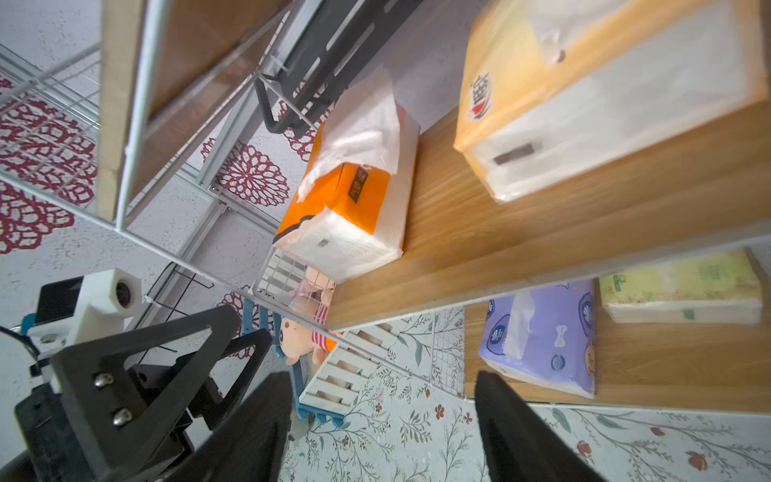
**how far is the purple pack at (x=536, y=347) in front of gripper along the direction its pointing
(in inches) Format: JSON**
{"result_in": 5.5}

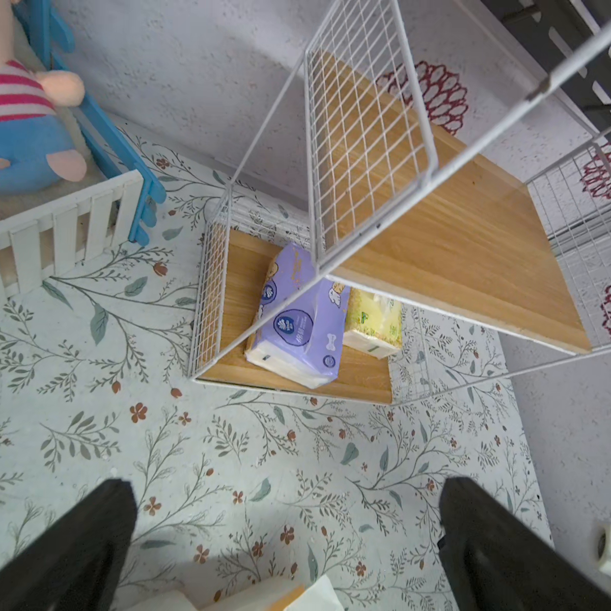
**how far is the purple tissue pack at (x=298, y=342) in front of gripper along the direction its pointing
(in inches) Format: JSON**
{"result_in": 9.8}

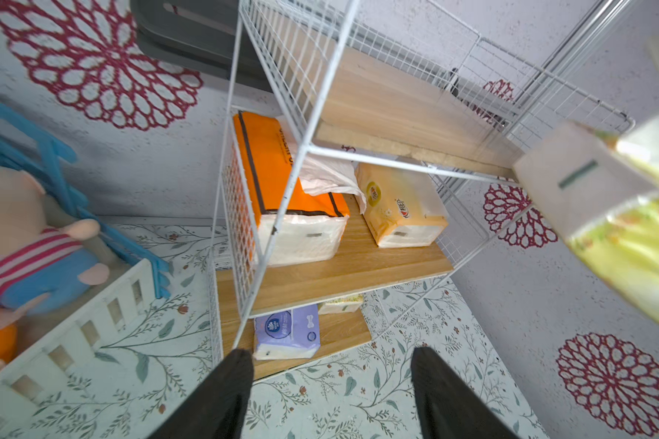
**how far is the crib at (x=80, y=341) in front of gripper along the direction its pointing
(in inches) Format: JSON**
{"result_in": 5.7}

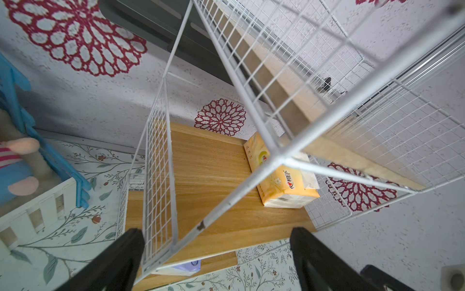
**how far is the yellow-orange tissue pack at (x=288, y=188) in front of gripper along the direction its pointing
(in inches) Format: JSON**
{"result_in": 5.0}

